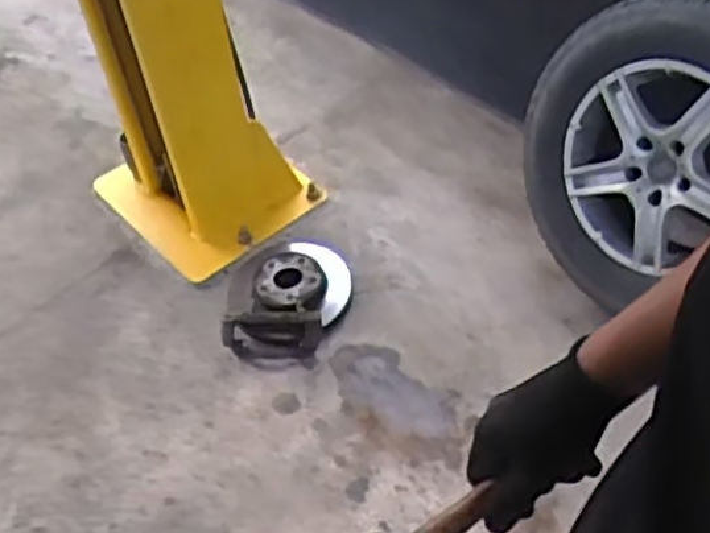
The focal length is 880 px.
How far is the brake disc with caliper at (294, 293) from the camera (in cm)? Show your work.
Opposite edges: (226, 300), (352, 300)
Real size ≈ 27.5 cm
Apparent size = 352 − 226 = 126 px
Depth = focal length × real size ÷ apparent size = 880 × 27.5 ÷ 126 = 192.1 cm
